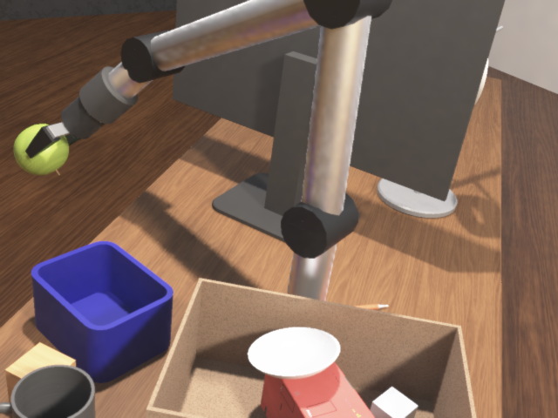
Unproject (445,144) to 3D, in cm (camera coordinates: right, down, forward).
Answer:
(23.6, -9.1, 93.5)

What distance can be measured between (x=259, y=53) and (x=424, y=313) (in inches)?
18.65

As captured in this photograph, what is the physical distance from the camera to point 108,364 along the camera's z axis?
74.6 cm

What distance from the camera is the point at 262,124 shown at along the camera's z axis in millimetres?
1091

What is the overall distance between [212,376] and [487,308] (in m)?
0.436

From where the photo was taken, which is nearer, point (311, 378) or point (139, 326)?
point (311, 378)

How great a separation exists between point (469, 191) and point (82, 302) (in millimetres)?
785

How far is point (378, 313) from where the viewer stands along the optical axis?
0.739 metres

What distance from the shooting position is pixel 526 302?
2.069 meters

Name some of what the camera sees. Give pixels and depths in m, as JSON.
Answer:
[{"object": "monitor", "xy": [395, 104], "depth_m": 0.951}, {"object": "bowl", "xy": [294, 353], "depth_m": 0.715}, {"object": "bin", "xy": [102, 301], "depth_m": 0.874}]

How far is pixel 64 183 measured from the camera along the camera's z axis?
233.9cm

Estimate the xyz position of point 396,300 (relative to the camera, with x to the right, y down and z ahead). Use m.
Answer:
(0.171, 0.134, 0.962)

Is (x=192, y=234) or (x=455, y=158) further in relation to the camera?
(x=192, y=234)

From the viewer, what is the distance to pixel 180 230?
3.444 ft

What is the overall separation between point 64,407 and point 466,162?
1.009 meters

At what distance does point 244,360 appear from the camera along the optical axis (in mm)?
800

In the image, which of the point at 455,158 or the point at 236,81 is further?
the point at 236,81

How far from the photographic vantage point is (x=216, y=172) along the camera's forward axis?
1.232 m
